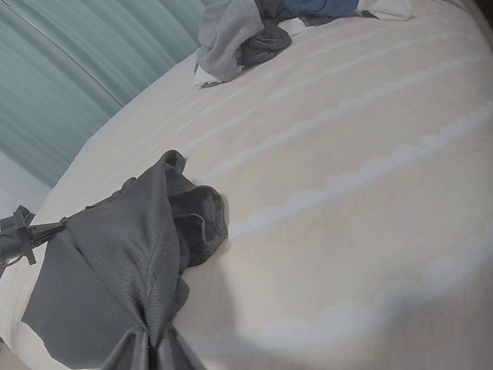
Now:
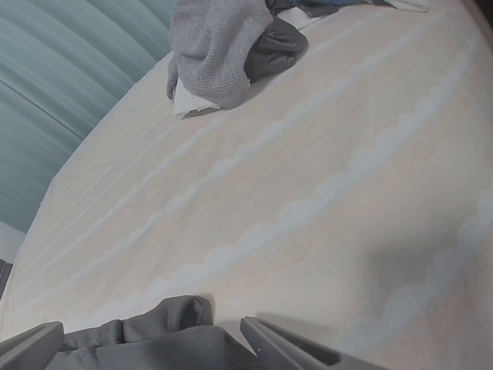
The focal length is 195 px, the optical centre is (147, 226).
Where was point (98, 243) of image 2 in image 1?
[128, 159]
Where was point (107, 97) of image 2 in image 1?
[150, 72]
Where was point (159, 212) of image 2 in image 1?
[170, 134]
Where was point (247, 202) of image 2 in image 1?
[213, 121]
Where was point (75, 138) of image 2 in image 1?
[115, 105]
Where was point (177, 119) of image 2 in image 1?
[195, 89]
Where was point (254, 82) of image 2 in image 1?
[246, 67]
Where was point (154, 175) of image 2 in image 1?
[172, 119]
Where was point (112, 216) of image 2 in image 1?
[140, 144]
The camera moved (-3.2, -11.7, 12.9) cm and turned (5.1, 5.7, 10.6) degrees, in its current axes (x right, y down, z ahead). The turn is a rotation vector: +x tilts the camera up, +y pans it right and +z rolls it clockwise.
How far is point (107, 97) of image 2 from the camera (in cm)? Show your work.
Same point in image 1: (150, 72)
Lens distortion: too large to triangulate
Estimated depth ≈ 118.6 cm
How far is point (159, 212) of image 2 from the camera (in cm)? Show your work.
Same point in image 1: (170, 134)
Lens distortion: too large to triangulate
Estimated depth ≈ 20.2 cm
